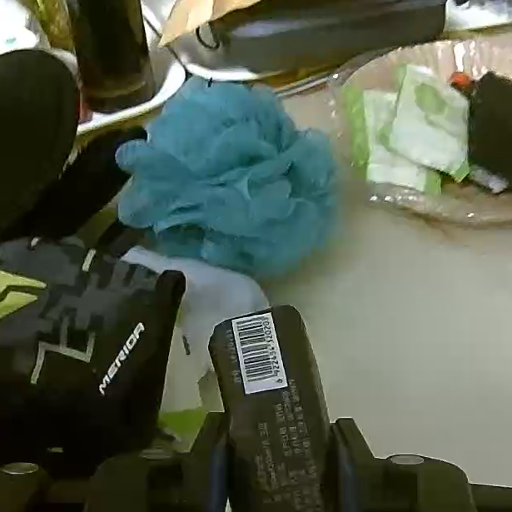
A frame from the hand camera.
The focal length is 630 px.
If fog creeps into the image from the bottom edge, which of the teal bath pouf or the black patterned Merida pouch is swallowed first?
The black patterned Merida pouch

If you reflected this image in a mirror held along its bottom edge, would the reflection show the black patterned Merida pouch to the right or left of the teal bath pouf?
Left

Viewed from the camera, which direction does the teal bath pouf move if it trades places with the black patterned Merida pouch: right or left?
Left

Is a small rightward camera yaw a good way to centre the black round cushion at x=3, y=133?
No

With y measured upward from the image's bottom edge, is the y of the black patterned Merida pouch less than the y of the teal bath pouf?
Yes

